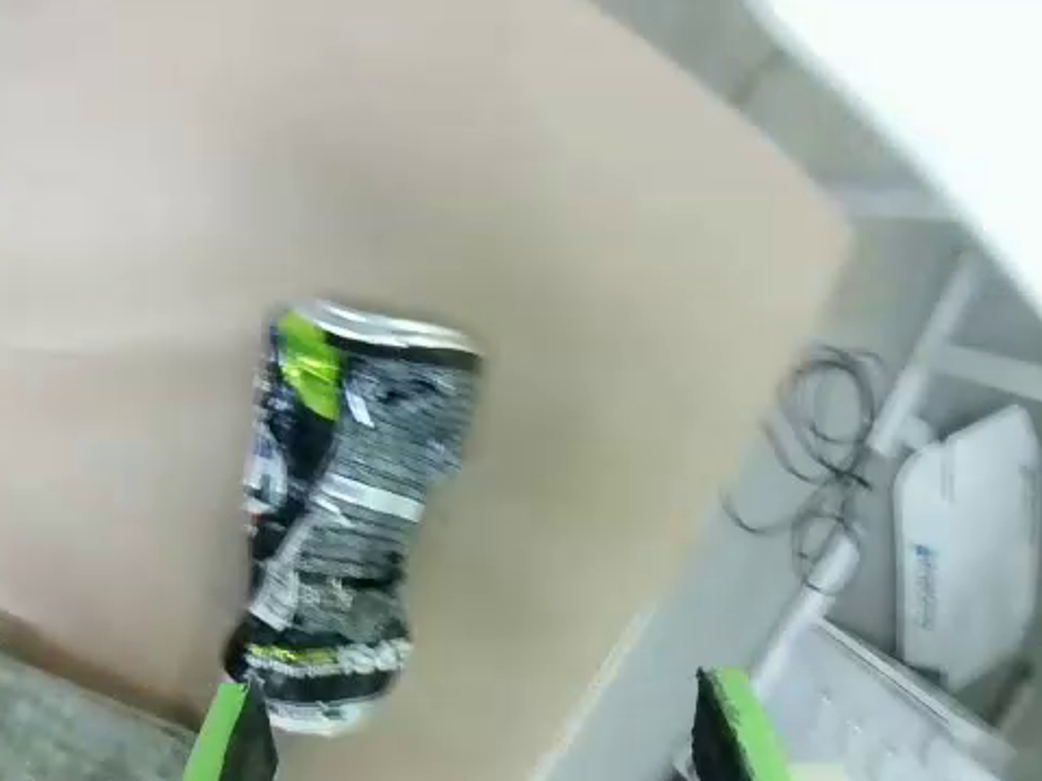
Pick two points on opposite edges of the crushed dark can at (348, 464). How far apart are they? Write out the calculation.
Actual span ≈ 12.4 cm
Edge pixels: (289, 728), (382, 317)
Span in pixels = √((382 − 289)² + (728 − 317)²) = 421 px
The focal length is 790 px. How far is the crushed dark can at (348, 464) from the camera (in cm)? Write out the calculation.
Distance from the camera = focal length × actual span ÷ span in pixels = 790 × 12.4 ÷ 421 = 23.3 cm
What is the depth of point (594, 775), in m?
1.385
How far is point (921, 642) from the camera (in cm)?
139.2
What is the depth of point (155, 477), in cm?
25.0
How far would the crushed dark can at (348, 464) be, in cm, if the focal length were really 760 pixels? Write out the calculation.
Distance from the camera = focal length × actual span ÷ span in pixels = 760 × 12.4 ÷ 421 = 22.4 cm
